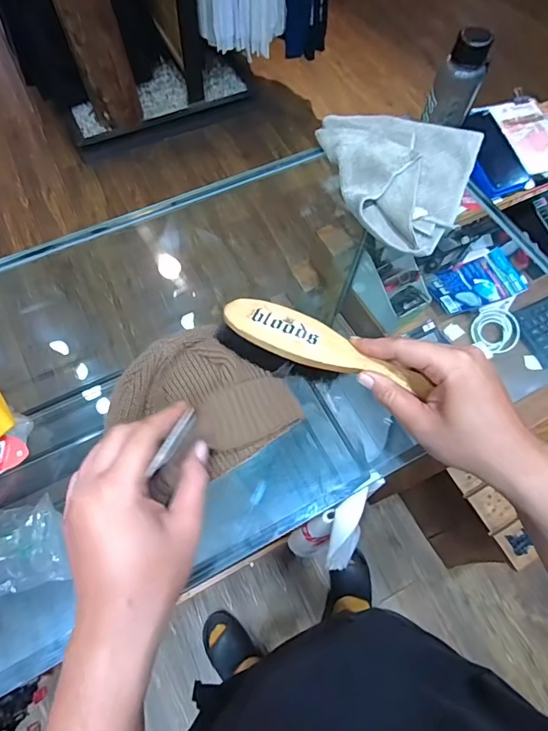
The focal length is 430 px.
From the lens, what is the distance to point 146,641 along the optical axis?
0.922ft

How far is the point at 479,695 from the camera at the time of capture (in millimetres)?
324

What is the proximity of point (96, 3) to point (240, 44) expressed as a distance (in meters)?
0.661

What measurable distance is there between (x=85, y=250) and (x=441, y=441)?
2.036m

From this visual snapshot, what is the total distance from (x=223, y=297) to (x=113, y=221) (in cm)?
137.6

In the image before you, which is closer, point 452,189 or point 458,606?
point 452,189

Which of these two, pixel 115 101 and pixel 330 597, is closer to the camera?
pixel 330 597

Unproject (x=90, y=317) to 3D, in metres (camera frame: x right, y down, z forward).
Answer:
(-0.800, -0.211, 1.861)

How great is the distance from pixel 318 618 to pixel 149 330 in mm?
1246

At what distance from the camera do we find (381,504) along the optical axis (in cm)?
159.6

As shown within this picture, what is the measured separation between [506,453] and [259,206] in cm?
202.1

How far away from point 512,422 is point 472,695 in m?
0.202

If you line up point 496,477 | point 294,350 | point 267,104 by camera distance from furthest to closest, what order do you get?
point 267,104
point 294,350
point 496,477

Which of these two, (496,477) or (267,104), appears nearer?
(496,477)

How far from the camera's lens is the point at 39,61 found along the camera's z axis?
2.004 meters

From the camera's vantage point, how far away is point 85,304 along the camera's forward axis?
6.185 feet

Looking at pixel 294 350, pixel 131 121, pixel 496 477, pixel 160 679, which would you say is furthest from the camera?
pixel 131 121

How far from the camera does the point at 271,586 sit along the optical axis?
1.465 meters

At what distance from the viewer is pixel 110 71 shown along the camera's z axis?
201.2cm

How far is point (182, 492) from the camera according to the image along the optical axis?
33.2 centimetres

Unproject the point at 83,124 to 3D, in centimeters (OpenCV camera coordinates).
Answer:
(-100.2, -126.7, 223.4)

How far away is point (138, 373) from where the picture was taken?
0.386m

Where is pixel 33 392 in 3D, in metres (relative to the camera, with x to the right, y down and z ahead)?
(-0.962, 0.109, 1.705)
